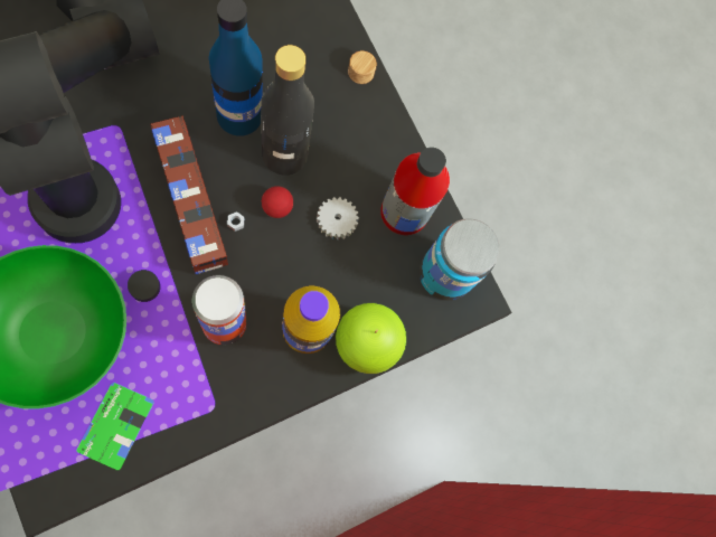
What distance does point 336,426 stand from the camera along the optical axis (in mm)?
1737

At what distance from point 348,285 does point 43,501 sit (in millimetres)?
427

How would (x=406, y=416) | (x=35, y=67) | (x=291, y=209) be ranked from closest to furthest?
(x=35, y=67)
(x=291, y=209)
(x=406, y=416)

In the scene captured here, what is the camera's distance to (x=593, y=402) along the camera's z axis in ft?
6.004

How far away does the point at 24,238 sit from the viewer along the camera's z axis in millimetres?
885

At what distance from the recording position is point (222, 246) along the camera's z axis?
87.3 centimetres

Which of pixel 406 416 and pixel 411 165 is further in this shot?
pixel 406 416

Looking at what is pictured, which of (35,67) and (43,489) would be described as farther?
(43,489)

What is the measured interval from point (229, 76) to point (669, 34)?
5.831ft

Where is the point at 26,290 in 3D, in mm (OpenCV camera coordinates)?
(-391, 26, 860)

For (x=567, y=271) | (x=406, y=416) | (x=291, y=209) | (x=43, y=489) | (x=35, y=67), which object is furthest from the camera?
(x=567, y=271)

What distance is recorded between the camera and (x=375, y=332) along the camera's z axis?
826 mm

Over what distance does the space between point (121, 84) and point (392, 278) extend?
435 mm

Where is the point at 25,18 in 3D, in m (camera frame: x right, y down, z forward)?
(-0.439, -0.330, 0.963)

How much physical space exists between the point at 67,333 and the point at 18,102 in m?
0.304

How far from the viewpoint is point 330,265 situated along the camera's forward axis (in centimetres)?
92.3

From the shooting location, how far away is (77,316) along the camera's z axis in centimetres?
86.4

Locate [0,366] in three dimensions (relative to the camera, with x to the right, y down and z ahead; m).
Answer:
(-0.406, 0.111, 0.829)

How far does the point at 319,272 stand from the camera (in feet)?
3.015

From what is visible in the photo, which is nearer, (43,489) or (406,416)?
(43,489)

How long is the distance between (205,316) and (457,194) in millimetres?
1280

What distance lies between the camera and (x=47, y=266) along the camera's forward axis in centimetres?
85.7

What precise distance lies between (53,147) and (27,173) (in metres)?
0.037
